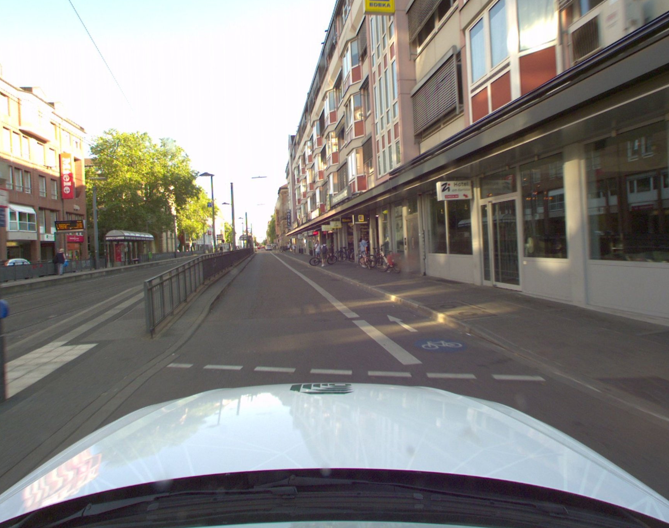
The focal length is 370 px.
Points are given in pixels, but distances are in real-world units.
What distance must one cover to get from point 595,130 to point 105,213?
179 feet

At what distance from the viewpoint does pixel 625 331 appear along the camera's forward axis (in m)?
5.67

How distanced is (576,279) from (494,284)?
2607 mm

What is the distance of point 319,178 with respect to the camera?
3385 centimetres

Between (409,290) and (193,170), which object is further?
(193,170)

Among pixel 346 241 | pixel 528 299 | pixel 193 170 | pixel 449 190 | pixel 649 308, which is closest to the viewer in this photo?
pixel 649 308

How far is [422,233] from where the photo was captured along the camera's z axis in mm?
13655

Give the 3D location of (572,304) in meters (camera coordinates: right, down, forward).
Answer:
(4.48, 0.74, 7.36)

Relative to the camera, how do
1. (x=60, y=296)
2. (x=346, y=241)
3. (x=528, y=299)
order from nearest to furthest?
(x=528, y=299)
(x=60, y=296)
(x=346, y=241)

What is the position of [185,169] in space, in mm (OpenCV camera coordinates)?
(-24263, -15105, 58364)

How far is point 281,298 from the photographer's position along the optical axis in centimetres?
1066

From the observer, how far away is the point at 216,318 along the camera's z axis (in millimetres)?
8131

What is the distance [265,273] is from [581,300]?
16011 mm

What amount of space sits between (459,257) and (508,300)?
3365 mm

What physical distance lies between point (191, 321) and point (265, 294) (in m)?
4.40

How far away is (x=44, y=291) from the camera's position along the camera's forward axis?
52.7ft

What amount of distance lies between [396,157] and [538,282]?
7.65 metres

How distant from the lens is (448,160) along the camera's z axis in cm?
919

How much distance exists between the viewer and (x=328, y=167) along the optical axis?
28879 mm

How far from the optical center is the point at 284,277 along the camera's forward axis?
17430 millimetres

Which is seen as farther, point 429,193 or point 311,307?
point 429,193

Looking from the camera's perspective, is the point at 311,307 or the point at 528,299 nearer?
the point at 528,299

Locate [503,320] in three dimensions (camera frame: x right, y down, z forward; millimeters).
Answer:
(2877, 951, 6647)
